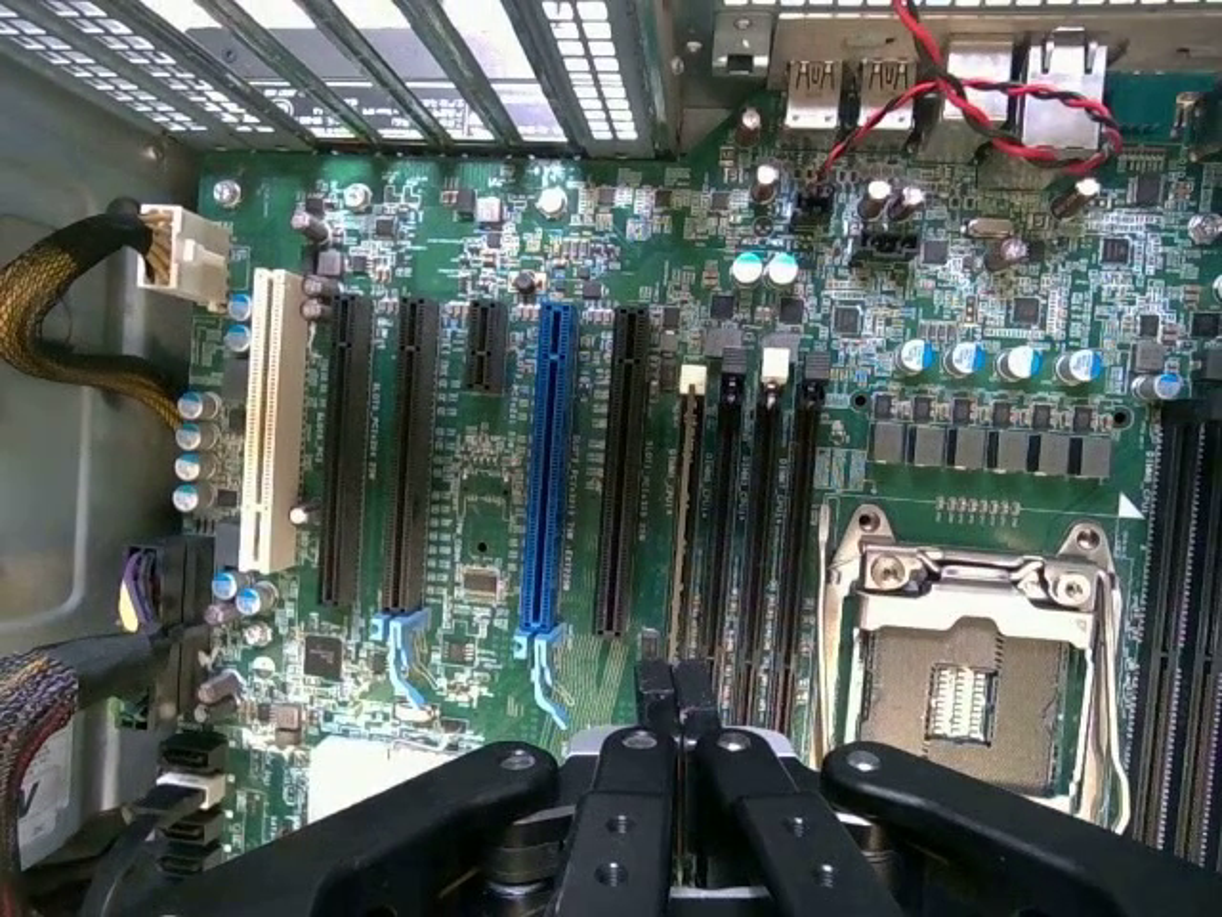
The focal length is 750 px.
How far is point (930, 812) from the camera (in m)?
0.09
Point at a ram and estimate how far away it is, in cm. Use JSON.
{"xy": [682, 501], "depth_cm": 20.6}
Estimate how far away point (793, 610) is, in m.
0.20
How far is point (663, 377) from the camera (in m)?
0.21
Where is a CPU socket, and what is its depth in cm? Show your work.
Pixel: (965, 690)
Edges: (819, 652), (1116, 676)
Size in the image = sqrt((1116 - 819)^2 + (676 - 652)^2) = 298 px
Physical size: about 7.5 cm
Depth = focal length * physical size / size in the image = 750 * 7.5 / 298 = 18.9 cm
